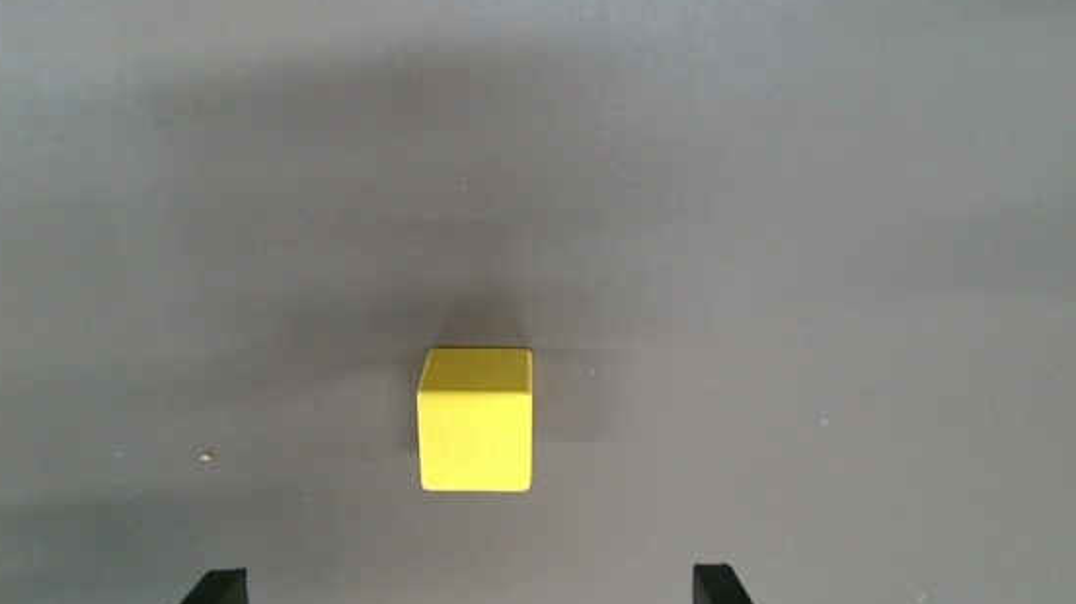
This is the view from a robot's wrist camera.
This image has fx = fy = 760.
[request] Tell me the width of the block at (478,419) in the real world. Measure in inches. Tell me briefly.
[reply] Best guess: 2.0 inches.
[request] From the camera, how far is the block at (478,419) in inches? Tell me briefly.
[reply] Approximately 12.9 inches.
